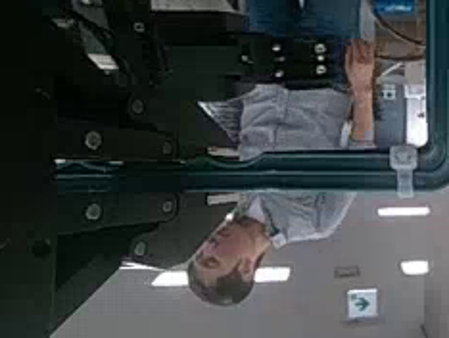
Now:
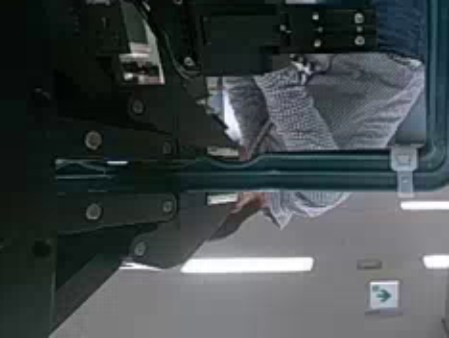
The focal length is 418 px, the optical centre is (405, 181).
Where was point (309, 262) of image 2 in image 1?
[286, 271]
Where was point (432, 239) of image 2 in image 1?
[409, 245]
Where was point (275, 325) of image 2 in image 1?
[251, 337]
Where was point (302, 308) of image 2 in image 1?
[279, 319]
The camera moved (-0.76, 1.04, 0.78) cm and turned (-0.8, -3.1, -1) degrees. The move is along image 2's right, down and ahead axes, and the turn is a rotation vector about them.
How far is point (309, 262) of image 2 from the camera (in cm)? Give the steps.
Same point in image 1: (286, 271)
Lens distortion: small
With the camera's turn undone = (286, 271) rotated by (0.8, 3.1, 1) degrees = (309, 262)
Parallax in x = 309 - 309 = 0 px, too small to triangulate
Depth by eye: about 344.4 cm
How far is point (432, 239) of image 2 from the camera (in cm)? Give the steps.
Same point in image 1: (409, 245)
Lens distortion: small
With the camera's turn undone = (409, 245) rotated by (0.8, 3.1, 1) degrees = (431, 239)
Parallax in x = 431 - 432 = -1 px, too small to triangulate
Depth by eye: about 366.7 cm
